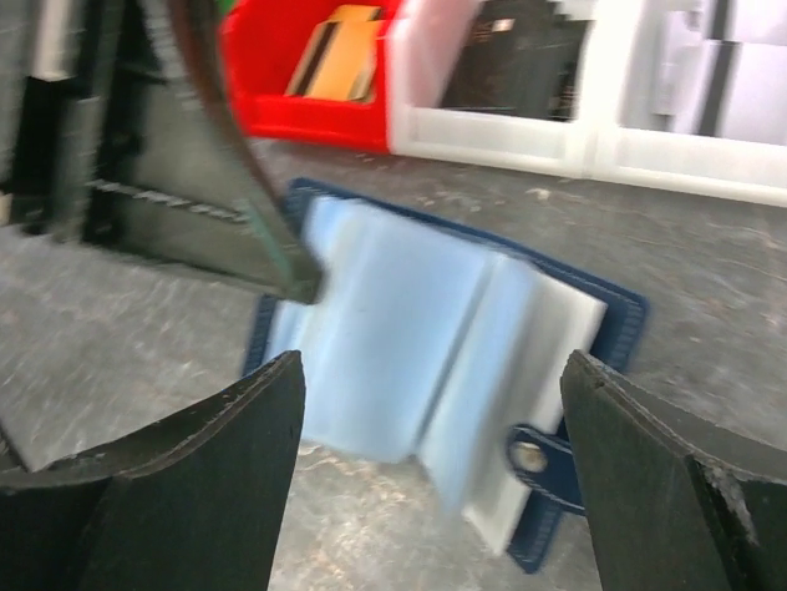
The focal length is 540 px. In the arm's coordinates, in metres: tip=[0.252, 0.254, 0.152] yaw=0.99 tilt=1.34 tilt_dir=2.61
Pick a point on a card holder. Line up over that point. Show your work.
Card holder: at (610, 343)
Going straight down, the gripper lands at: (457, 397)
Error right in the image ~ 0.051 m
Error up in the image ~ 0.012 m
Image right, in the arm's axes = (cos(yaw), sin(yaw)) = (cos(0.99), sin(0.99)) = (0.549, 0.836)
Image up, in the arm's axes = (-sin(yaw), cos(yaw)) = (-0.836, 0.549)
Move = error right * image right + error up * image up = 0.051 * (0.549, 0.836) + 0.012 * (-0.836, 0.549) = (0.018, 0.049) m
Target = tip + move = (0.252, 0.254) + (0.018, 0.049) = (0.270, 0.303) m
Length of the move = sqrt(0.018**2 + 0.049**2) = 0.052 m
Lined up before the move (within 0.02 m)? 0.052 >= 0.02, so no
